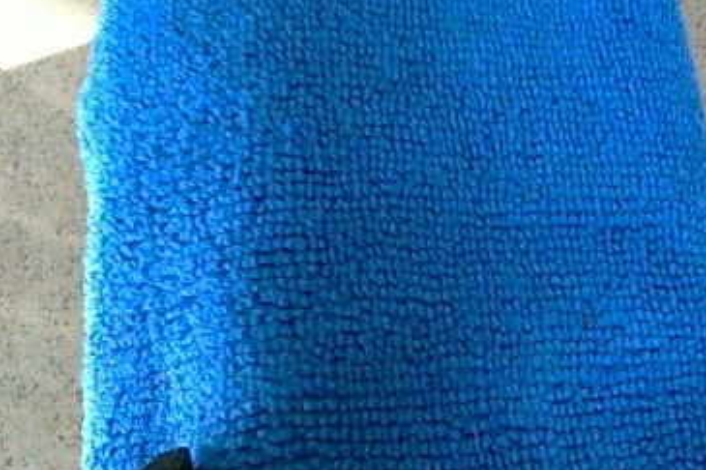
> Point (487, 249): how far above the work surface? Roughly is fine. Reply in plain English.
It's 0.15 m up.
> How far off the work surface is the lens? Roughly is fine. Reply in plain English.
The camera is at 0.24 m.
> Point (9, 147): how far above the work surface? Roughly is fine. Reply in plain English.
It's 0.00 m up.
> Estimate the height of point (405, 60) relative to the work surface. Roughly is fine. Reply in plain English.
It's 0.15 m up.
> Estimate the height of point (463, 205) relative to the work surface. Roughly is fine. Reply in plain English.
It's 0.15 m up.
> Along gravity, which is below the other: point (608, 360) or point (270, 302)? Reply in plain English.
It's point (608, 360).
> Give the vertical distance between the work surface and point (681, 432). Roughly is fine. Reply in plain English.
Its height is 0.14 m.
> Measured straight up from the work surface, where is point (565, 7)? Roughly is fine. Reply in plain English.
Its height is 0.14 m.
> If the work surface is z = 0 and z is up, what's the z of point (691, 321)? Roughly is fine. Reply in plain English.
Its height is 0.13 m.
